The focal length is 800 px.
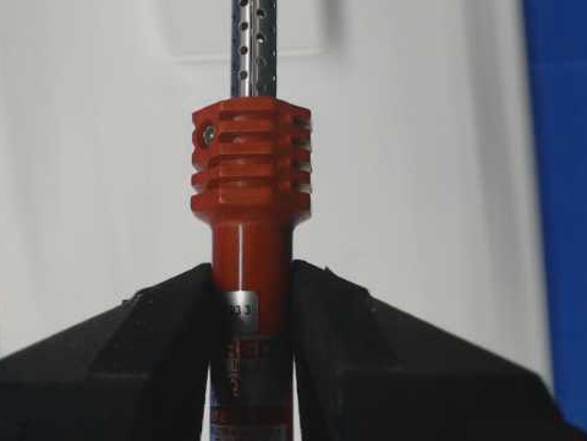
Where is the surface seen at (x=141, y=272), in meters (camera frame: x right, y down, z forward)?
(-0.060, 0.020, 0.310)

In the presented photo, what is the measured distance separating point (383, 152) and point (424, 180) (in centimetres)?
2.1

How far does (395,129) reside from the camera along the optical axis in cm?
32.8

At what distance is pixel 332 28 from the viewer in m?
0.32

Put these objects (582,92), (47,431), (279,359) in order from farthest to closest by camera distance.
(582,92) → (279,359) → (47,431)

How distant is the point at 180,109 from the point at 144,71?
0.065 ft

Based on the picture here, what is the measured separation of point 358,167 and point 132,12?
108 mm

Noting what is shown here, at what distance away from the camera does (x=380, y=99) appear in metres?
0.33

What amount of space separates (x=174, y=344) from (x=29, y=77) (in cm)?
22.9

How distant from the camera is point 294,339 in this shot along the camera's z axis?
15.0 cm

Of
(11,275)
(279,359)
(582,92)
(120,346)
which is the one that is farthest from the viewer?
(582,92)

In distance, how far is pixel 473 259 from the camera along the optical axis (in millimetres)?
337

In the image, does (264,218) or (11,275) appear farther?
(11,275)

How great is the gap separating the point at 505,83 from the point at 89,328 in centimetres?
27.1

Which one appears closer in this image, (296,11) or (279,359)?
(279,359)

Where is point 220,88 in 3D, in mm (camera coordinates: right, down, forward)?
(-29, -52, 313)

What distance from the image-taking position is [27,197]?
301 millimetres

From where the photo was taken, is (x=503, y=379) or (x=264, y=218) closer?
(x=503, y=379)

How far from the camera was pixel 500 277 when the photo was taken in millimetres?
340

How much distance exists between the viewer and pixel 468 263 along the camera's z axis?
0.34 meters

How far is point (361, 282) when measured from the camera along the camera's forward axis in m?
0.33

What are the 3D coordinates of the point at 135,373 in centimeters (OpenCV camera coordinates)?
(-1.7, 1.6, 8.3)

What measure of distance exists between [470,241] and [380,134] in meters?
0.06
